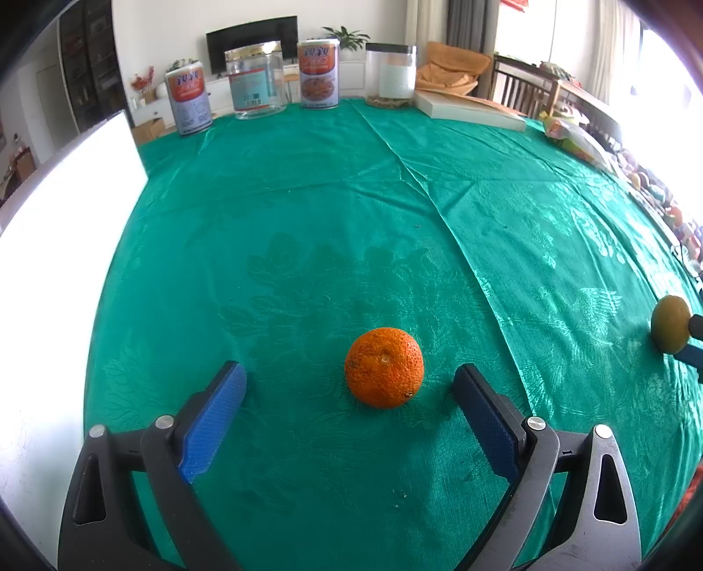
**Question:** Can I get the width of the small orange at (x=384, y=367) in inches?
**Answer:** Approximately 1.2 inches.

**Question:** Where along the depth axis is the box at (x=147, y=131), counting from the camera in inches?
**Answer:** Approximately 64.1 inches.

